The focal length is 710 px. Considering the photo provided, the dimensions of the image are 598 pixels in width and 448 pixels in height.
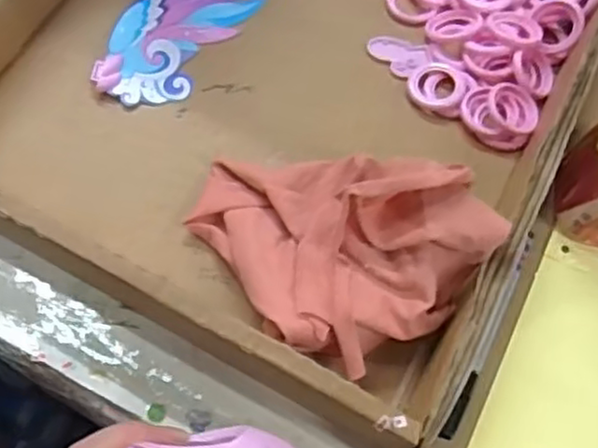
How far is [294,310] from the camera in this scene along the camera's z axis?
15.23 inches

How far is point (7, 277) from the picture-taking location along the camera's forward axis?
0.416m

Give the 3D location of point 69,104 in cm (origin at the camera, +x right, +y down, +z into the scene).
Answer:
(-15.3, -8.0, 46.1)

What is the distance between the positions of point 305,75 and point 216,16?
0.078 metres

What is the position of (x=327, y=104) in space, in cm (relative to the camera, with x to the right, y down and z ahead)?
(1.8, -8.1, 49.1)

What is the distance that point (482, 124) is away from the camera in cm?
48.6

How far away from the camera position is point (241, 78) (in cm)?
48.9

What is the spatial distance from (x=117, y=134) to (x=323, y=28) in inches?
6.56

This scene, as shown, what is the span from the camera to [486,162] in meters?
0.489

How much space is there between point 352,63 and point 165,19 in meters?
0.134

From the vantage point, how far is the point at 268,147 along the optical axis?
18.66 inches

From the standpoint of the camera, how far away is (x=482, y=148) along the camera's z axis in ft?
1.616

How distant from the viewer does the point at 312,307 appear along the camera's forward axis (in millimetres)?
389

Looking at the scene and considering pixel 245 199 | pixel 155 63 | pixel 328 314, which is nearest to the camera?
pixel 328 314

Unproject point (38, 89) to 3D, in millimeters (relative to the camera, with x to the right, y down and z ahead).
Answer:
(-174, -91, 461)

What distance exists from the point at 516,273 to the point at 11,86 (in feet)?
1.121

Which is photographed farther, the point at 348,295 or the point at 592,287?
the point at 592,287

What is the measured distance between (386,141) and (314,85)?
0.207 ft

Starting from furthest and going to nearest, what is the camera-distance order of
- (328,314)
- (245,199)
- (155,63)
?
(155,63) → (245,199) → (328,314)

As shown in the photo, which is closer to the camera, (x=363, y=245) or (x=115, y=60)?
(x=363, y=245)

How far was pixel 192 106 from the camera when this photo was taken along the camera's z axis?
0.475m

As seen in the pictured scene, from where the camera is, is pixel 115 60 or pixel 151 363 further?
pixel 115 60

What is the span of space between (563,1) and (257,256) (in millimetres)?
279
